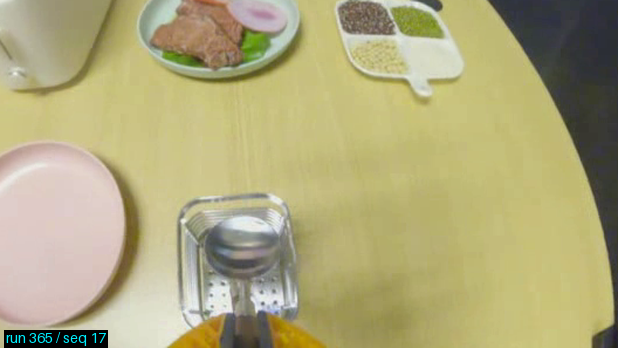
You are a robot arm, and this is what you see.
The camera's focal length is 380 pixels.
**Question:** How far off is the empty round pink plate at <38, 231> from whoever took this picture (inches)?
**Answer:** 12.4 in

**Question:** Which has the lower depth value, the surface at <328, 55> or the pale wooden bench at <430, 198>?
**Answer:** The pale wooden bench at <430, 198>

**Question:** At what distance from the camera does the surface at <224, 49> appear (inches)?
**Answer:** 15.4 in

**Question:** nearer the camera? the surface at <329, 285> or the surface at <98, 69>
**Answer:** The surface at <329, 285>

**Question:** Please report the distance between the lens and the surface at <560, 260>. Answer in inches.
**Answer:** 15.1 in

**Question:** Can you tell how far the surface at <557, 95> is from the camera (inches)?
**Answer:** 30.7 in

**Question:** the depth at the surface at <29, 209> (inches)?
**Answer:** 12.7 in

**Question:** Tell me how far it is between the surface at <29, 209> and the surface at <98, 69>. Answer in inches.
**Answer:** 8.8 in

